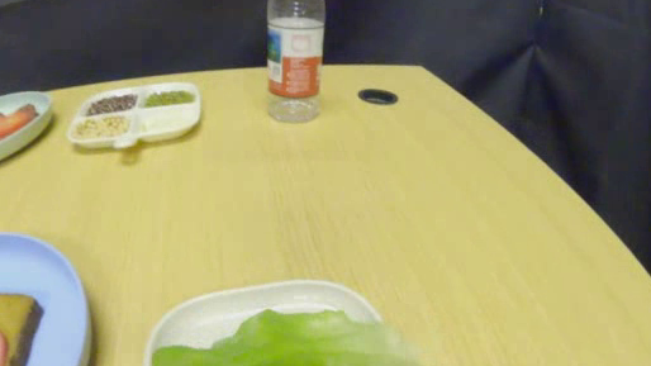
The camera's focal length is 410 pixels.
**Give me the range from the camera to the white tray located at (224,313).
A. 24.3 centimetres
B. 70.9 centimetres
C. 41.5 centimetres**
A. 24.3 centimetres

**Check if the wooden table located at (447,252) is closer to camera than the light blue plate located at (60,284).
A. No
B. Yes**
A. No

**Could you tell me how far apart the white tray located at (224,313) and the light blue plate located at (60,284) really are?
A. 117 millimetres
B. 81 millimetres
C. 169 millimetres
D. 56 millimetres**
A. 117 millimetres

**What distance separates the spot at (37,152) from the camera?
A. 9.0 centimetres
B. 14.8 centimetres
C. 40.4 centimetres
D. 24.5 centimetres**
C. 40.4 centimetres

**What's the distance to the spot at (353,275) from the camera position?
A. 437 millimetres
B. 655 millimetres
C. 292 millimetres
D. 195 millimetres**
C. 292 millimetres

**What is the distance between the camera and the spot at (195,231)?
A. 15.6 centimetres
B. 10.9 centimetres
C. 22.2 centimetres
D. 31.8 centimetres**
D. 31.8 centimetres

